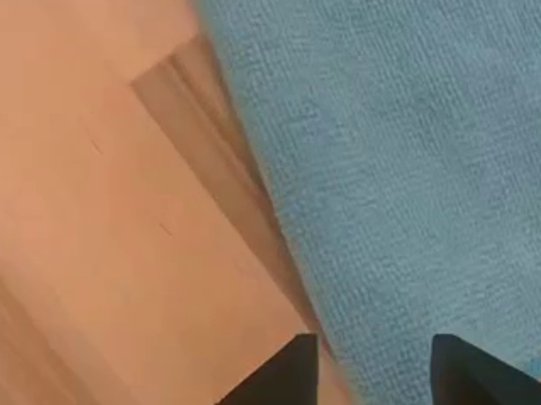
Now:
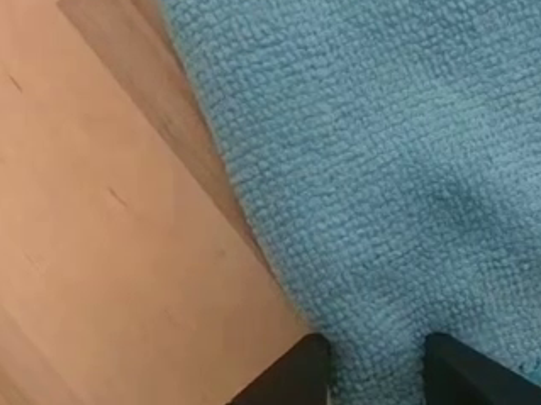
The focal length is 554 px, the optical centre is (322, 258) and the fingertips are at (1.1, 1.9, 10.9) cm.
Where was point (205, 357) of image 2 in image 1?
[229, 359]
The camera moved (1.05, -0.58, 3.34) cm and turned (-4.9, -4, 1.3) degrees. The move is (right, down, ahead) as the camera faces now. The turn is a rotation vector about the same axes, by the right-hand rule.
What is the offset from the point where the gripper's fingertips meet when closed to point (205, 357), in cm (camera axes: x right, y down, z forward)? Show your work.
In image 1: (229, 359)
Lens distortion: small
With the camera's turn undone = (229, 359) rotated by (4.9, 4, -1.3) degrees = (271, 312)
Shift in x = 271 - 205 = 66 px
Pixels from centre = 271 - 322 = -51 px
Depth = (focal length * move right - pixels from centre * move ahead) / shift = (554 * 1.05 - (-51) * 3.34) / 66 = (581.7 - (-170.34)) / 66 = 752.04 / 66 = 11.4 cm
Right of the camera = (x - centre x) * depth / focal length = (205 - 322) * 11.4 / 554 = -2.4 cm
Down from the camera = (y - centre y) * depth / focal length = (357 - 258) * 11.4 / 554 = 2.0 cm
Offset = (right, down, depth) - fingertips = (-2.4, 2.0, 11.4) - (1.1, 1.9, 10.9) = (-3.5, 0.1, 0.5) cm
Would closing now pinch that exact spot? maybe
